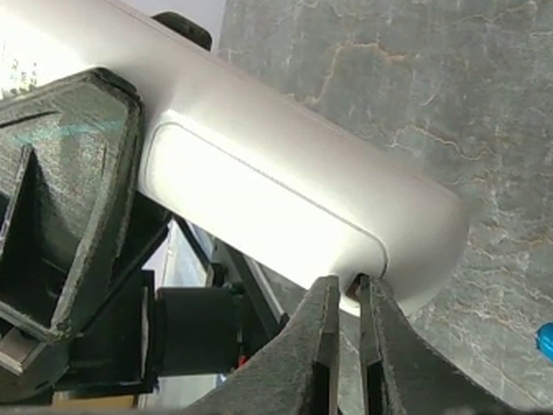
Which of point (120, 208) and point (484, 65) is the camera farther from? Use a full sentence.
Between point (120, 208) and point (484, 65), the greater distance from the camera belongs to point (484, 65).

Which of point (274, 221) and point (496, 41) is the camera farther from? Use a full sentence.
Between point (274, 221) and point (496, 41), the greater distance from the camera belongs to point (496, 41).

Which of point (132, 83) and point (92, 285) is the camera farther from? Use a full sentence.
Between point (132, 83) and point (92, 285), the greater distance from the camera belongs to point (92, 285).

